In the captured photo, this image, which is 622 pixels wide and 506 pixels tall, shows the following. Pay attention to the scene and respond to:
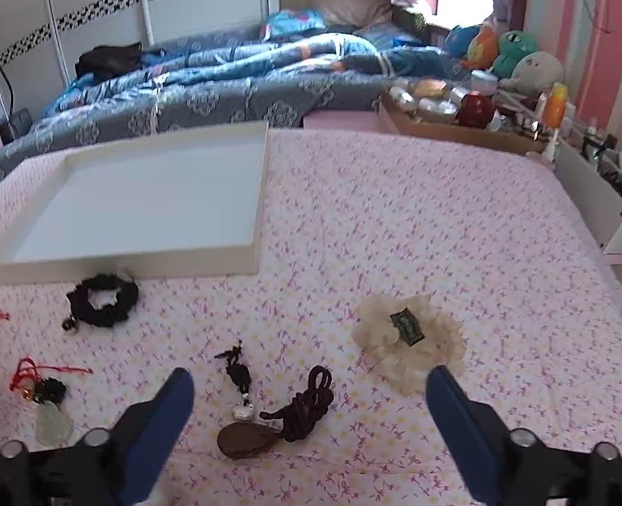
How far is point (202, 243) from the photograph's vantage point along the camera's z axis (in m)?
0.30

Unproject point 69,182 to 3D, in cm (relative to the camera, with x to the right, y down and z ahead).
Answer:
(-36.8, -11.4, 40.6)

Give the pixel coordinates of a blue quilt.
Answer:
(225, 77)

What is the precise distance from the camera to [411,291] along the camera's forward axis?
0.860ft

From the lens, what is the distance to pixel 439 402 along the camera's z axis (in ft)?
0.31

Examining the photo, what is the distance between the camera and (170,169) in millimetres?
400

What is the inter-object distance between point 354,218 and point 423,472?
9.25 inches

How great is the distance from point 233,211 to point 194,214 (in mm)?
43

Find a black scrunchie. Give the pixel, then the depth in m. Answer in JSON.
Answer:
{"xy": [104, 300], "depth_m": 0.255}

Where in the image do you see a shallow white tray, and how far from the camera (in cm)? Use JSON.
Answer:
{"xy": [122, 273], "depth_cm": 25.7}

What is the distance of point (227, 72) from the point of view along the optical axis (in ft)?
3.98

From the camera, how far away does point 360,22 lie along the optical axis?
193.1cm

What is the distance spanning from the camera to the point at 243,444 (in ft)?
0.56

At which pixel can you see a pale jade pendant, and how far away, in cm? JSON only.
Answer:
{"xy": [52, 428], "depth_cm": 16.0}

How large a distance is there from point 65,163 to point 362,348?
50.2 centimetres

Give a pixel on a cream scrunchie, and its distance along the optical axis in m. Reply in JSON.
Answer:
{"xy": [406, 344], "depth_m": 0.213}

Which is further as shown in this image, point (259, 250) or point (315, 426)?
point (259, 250)

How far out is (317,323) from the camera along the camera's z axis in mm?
240

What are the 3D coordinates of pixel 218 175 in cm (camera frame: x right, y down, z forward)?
(-11.0, -9.3, 38.3)

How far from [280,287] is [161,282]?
0.349 ft

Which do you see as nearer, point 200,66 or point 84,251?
point 84,251

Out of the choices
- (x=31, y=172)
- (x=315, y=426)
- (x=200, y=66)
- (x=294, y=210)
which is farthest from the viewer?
(x=200, y=66)
